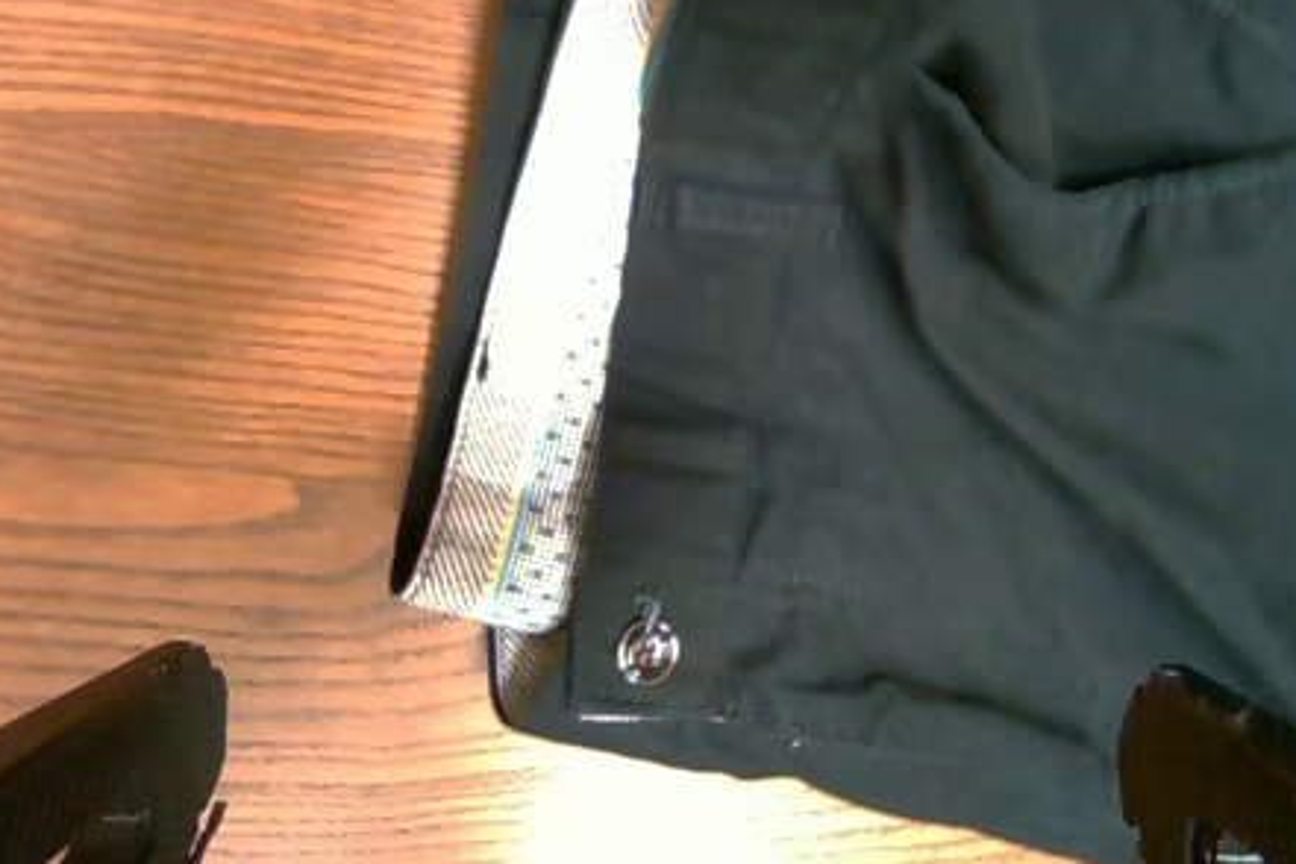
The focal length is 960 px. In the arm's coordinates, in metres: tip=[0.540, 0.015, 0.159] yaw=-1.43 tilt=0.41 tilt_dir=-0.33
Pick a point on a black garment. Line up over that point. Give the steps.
Black garment: pixel (1109, 392)
Going straight down, the gripper lands at: (560, 442)
Gap right in the image: about 0.163 m
Gap up in the image: about 0.008 m
Image right, in the arm's axes = (cos(yaw), sin(yaw)) = (cos(-1.43), sin(-1.43)) = (0.140, -0.990)
Image up, in the arm's axes = (-sin(yaw), cos(yaw)) = (0.990, 0.140)
Move = gap right * image right + gap up * image up = 0.163 * (0.140, -0.990) + 0.008 * (0.990, 0.140) = (0.031, -0.160) m
New position = tip + move = (0.540, 0.015) + (0.031, -0.160) = (0.571, -0.145) m
Distance to move = sqrt(0.031^2 + (-0.160)^2) = 0.163 m
Lined up before the move (within 0.02 m)? 0.163 >= 0.02, so no
